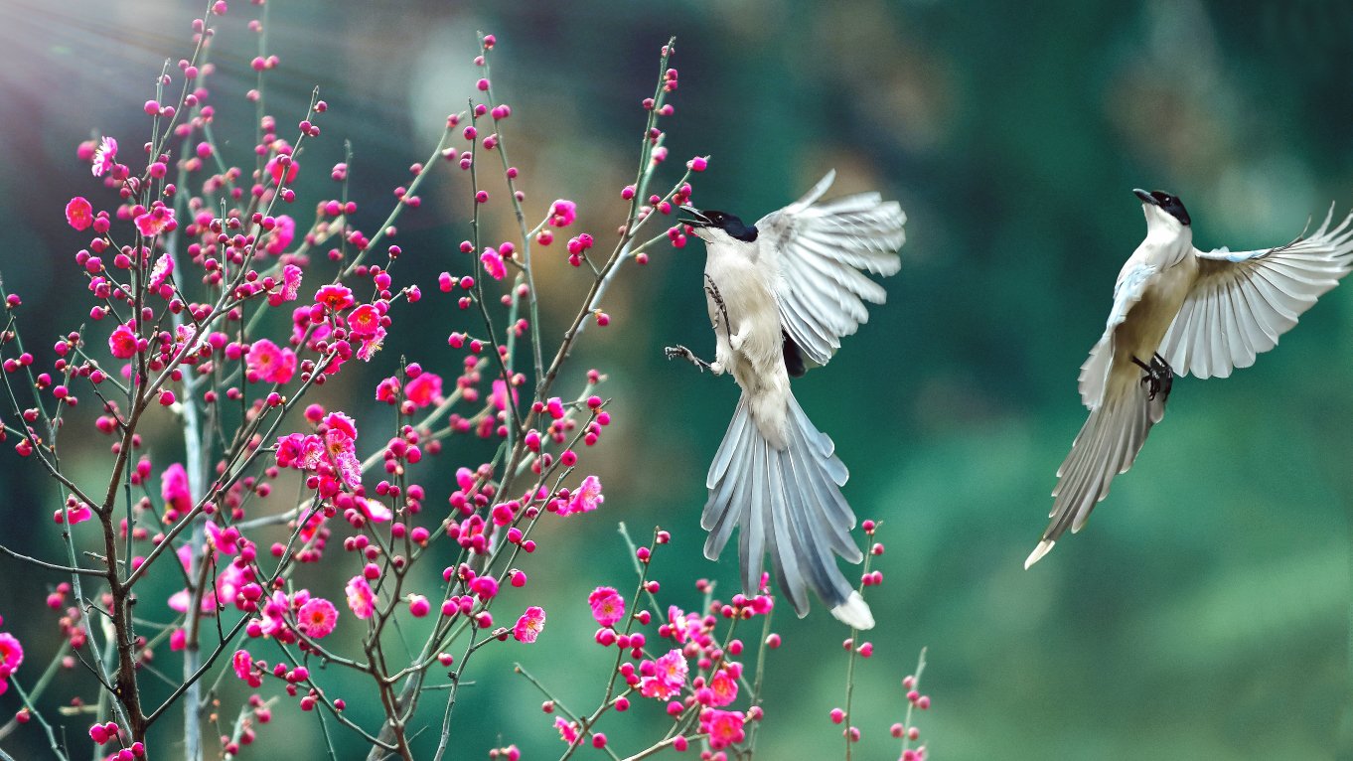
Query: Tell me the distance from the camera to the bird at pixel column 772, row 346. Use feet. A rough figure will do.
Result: 4
